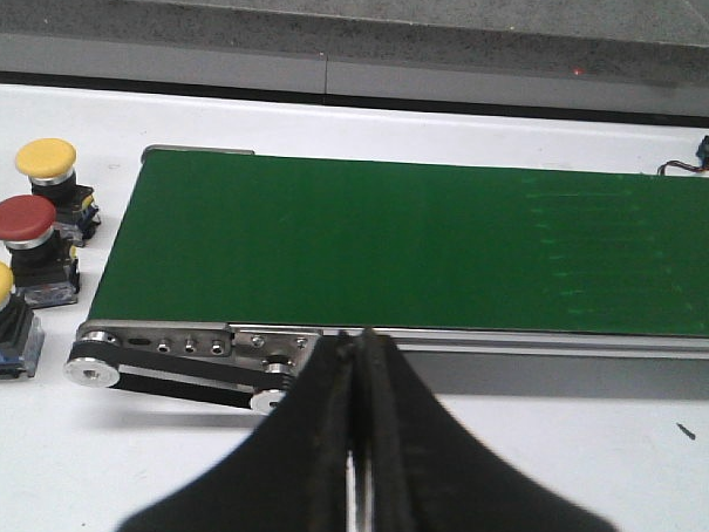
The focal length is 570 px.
1. please estimate depth for the surface at (x=68, y=191)
407 mm
2. Report the depth value at the surface at (x=89, y=465).
332 mm
3. is the surface at (x=677, y=62) further away than 1300 mm from cam
Return a boolean.
false
4. Depth to the surface at (x=193, y=25), please.
518 mm
5. The surface at (x=580, y=4) and the surface at (x=675, y=257): which one is nearer to the camera?
the surface at (x=675, y=257)
6. Let me know the depth of the surface at (x=503, y=163).
550 mm
7. Distance, the surface at (x=89, y=465) to the surface at (x=580, y=4)?
593 mm
